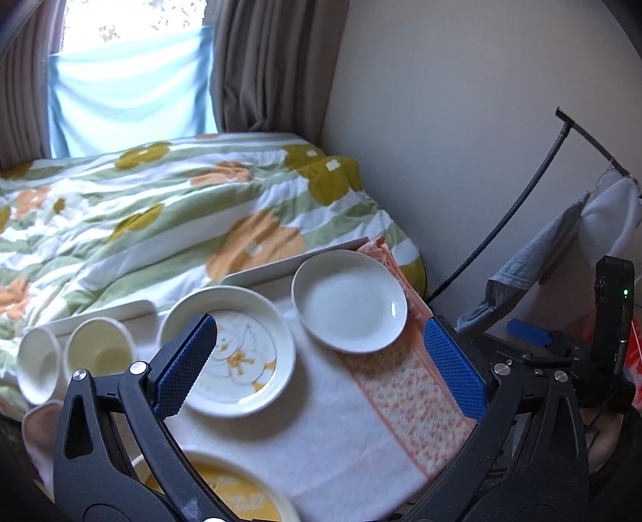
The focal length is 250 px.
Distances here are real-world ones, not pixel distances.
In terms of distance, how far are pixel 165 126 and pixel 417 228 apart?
4.633 ft

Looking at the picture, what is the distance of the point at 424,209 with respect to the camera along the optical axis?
924mm

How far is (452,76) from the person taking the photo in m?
0.63

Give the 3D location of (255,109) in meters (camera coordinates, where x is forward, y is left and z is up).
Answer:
(1.126, 0.344, 0.720)

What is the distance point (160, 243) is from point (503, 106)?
42.35 inches

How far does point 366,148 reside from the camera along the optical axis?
1.11 m

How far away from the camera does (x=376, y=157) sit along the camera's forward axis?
1074mm

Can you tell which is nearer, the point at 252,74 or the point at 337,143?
the point at 252,74

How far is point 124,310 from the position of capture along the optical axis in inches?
10.02

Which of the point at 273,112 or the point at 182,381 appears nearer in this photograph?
the point at 182,381

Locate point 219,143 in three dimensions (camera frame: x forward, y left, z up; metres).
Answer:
(0.986, 0.458, 0.467)

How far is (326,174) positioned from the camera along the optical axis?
83.6 cm

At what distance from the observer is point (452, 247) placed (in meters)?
0.84

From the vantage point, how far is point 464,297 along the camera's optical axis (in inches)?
31.89

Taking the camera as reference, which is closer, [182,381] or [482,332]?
[182,381]

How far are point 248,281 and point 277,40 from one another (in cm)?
117.7

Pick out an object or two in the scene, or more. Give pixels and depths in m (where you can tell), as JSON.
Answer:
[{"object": "pink floral cloth", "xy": [405, 398], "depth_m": 0.291}, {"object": "floral quilt", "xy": [161, 209], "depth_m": 0.561}, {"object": "duck-pattern plate", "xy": [241, 353], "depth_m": 0.294}, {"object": "big yellow plate", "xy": [233, 490]}, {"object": "plain white plate", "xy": [349, 301], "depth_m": 0.393}, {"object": "table", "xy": [321, 434], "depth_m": 0.240}]

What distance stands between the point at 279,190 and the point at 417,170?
0.55 meters
